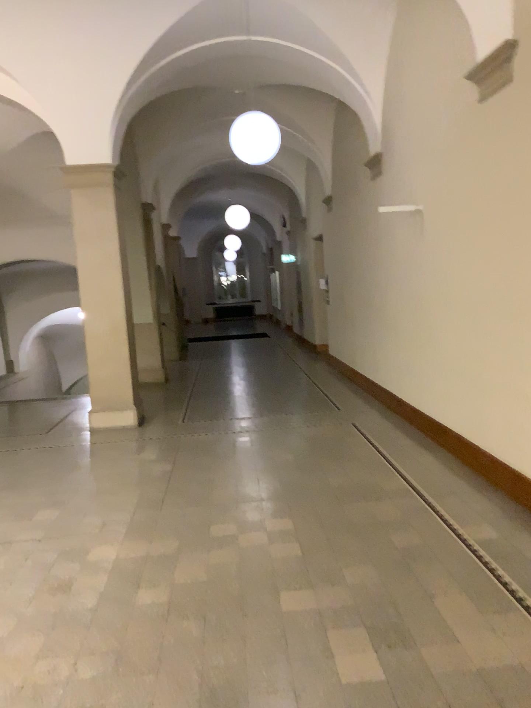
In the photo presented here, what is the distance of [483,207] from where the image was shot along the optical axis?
14.8 ft

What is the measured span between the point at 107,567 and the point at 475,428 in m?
3.09

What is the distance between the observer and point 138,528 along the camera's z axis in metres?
4.20

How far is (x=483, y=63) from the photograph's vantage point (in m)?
4.11

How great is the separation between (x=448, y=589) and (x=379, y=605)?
0.42 m

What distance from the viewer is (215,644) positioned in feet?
9.24

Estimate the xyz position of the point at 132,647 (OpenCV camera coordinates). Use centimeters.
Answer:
(-64, 145, 283)

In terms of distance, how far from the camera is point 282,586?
3.31m

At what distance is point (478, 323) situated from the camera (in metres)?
4.72

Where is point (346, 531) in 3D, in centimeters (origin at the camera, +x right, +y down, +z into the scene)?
(55, 125, 396)

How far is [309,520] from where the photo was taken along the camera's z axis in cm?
418

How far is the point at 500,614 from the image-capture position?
2936 millimetres

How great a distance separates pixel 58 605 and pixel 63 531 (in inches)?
41.0

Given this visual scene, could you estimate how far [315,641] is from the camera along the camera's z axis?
2.80 metres

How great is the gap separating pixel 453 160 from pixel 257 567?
353 cm

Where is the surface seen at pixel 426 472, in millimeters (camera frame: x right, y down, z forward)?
(1353, 1061, 4910)
